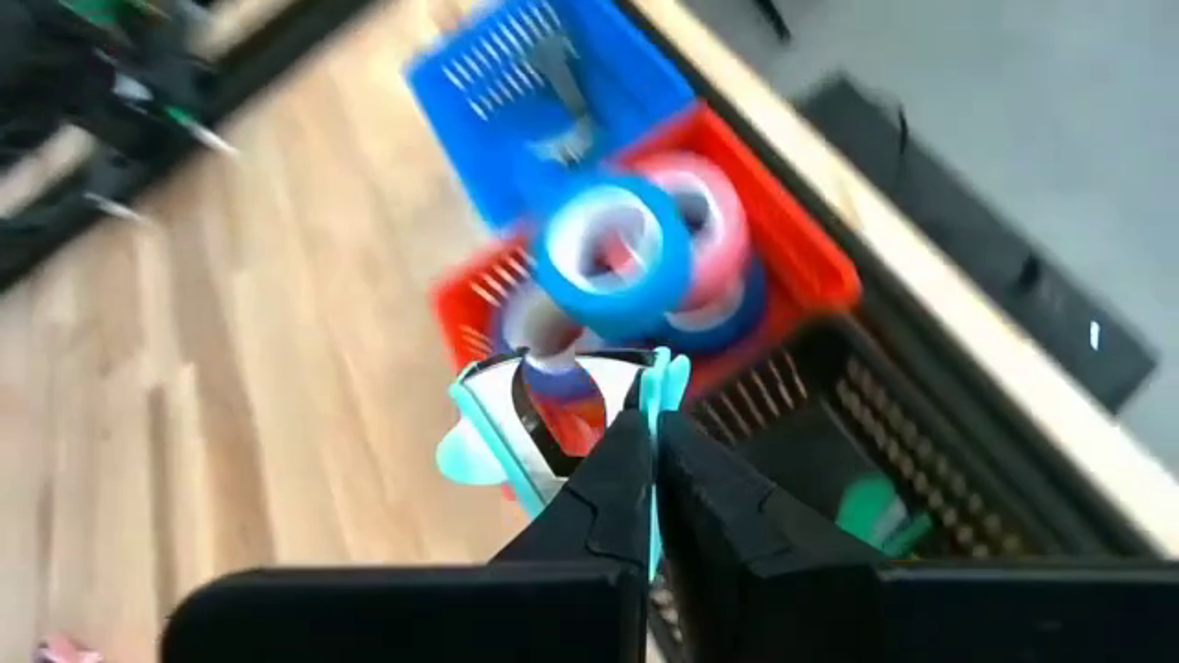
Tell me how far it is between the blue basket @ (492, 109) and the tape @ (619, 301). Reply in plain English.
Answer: Around 23 centimetres.
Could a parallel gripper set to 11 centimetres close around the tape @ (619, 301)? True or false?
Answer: True
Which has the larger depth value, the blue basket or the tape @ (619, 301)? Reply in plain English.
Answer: The blue basket is more distant.
